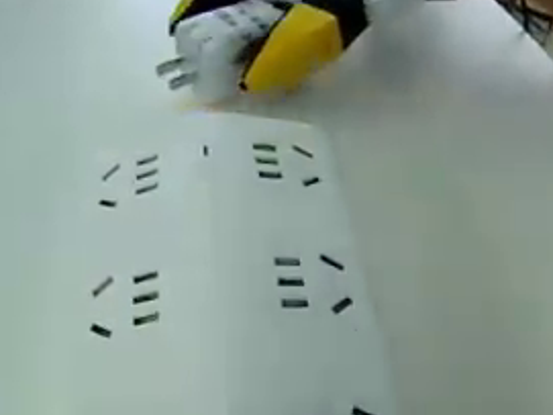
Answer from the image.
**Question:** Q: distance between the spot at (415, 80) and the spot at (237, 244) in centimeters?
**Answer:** 16.6 cm

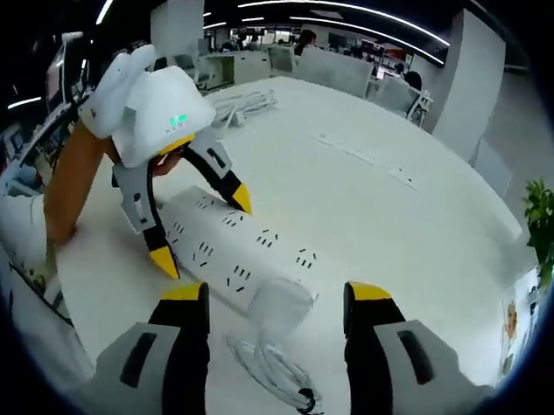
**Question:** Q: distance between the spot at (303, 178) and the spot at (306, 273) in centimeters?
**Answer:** 16.8 cm

